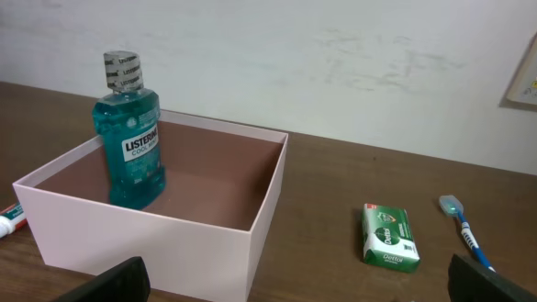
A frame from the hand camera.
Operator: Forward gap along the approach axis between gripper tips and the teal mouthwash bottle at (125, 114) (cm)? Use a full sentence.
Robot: The axial distance from the jaws to the teal mouthwash bottle at (125, 114) is 21.1 centimeters.
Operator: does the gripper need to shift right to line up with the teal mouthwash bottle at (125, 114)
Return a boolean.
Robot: False
